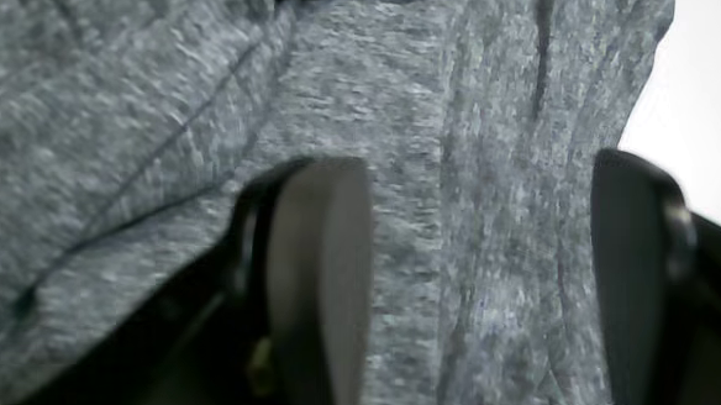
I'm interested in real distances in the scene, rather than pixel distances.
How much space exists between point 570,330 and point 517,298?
0.020 meters

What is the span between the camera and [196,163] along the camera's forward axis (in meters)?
0.209

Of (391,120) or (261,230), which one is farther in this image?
(391,120)

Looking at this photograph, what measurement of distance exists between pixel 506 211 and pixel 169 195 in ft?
0.336

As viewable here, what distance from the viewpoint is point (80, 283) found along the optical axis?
19.7 centimetres

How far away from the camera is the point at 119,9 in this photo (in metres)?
0.219

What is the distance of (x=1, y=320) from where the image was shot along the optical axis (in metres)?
0.190

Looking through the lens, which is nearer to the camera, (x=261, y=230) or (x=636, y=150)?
(x=261, y=230)

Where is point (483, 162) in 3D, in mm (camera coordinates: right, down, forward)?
(41, -13, 223)

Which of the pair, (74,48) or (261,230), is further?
(74,48)

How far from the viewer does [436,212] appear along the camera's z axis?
21.4 centimetres

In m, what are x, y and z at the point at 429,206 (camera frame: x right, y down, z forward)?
(0.022, 0.001, 0.214)

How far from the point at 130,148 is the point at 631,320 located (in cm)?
16.0

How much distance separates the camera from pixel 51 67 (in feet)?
0.695

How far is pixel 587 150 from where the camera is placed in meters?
0.227

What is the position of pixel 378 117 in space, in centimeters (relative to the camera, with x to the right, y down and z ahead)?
(0.7, -2.7, 22.2)

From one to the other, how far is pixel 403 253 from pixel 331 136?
0.142 ft

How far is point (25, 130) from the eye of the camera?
205mm

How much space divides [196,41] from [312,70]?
0.035 metres

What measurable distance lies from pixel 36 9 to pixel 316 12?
0.262 feet

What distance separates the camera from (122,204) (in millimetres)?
203
